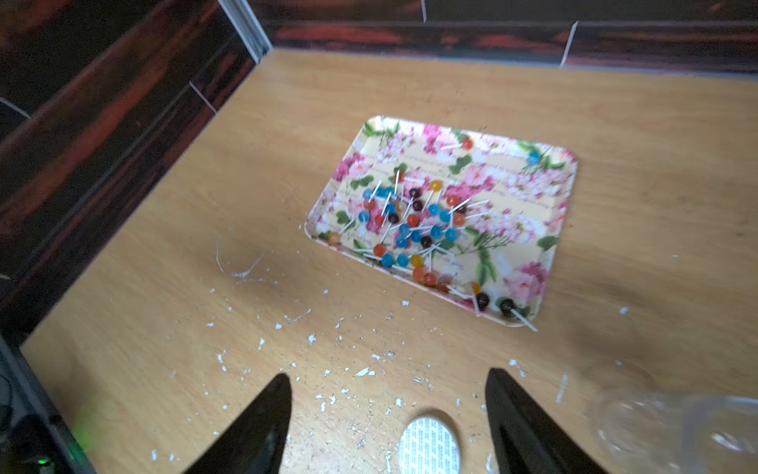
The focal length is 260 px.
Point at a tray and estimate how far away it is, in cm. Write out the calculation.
Position in the image: (545, 196)
Opposite edges: (330, 178), (557, 243)
Size in pixels = √((557 - 330)² + (243 - 178)²) = 236 px
Physical size ≈ 29.8 cm
Depth = focal length × physical size / size in pixels = 260 × 29.8 / 236 = 32.8 cm
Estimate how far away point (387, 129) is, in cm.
42.1
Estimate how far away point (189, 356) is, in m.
0.344
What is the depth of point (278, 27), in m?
0.613
